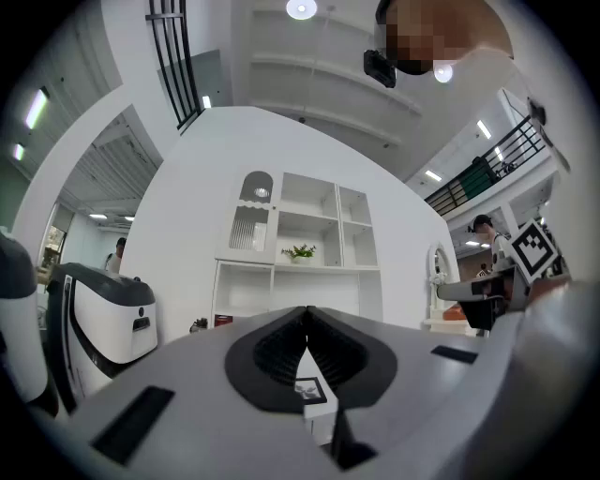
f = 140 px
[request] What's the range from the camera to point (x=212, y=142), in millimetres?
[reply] Approximately 1245 millimeters.
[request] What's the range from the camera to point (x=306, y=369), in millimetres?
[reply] Approximately 507 millimeters.
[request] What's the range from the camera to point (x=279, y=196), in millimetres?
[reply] Approximately 823 millimeters.
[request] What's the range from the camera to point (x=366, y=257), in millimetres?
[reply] Approximately 1000 millimeters.
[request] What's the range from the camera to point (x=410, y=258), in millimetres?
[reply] Approximately 1271 millimeters.
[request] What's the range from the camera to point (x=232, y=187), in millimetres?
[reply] Approximately 762 millimeters.
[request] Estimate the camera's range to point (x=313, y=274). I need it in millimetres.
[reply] Depth: 1020 millimeters.
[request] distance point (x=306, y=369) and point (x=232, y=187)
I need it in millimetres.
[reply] Approximately 1028 millimeters.
